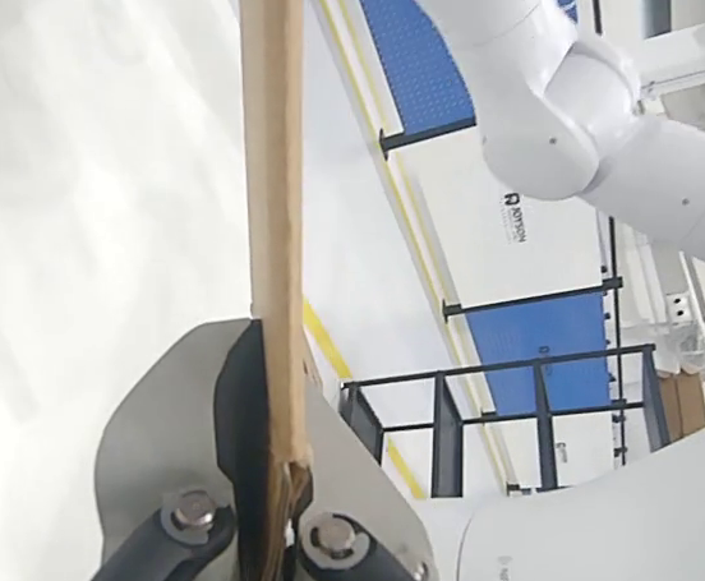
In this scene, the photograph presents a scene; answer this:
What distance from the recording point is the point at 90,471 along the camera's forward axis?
1.097 ft

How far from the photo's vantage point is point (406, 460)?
115.54 inches

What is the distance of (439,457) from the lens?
2030 millimetres

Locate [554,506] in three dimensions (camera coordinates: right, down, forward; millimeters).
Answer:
(163, 173, 493)

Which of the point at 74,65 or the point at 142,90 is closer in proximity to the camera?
the point at 74,65

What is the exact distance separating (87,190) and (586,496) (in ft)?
1.403

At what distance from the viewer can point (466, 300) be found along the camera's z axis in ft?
13.448

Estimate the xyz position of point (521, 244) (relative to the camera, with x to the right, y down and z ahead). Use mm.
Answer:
(991, -262, 3821)

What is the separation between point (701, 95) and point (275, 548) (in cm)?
653.9

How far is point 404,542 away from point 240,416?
0.039 metres

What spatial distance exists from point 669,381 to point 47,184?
207.6 centimetres

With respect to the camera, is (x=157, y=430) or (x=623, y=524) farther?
(x=623, y=524)

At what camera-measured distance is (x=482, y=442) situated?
3921 millimetres

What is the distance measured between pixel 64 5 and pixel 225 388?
1.233ft

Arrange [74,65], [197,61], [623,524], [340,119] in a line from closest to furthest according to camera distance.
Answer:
[74,65] → [623,524] → [197,61] → [340,119]

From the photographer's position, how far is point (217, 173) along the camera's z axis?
0.558m

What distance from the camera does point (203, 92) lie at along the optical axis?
0.557 metres

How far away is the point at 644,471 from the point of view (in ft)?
1.515

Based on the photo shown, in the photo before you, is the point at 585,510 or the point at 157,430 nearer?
the point at 157,430

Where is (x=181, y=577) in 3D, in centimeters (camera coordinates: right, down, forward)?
(-2.3, 3.9, 7.7)

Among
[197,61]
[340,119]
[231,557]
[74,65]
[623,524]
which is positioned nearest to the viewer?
[231,557]

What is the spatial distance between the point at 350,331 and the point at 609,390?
1371 millimetres

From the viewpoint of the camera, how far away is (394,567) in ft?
0.273
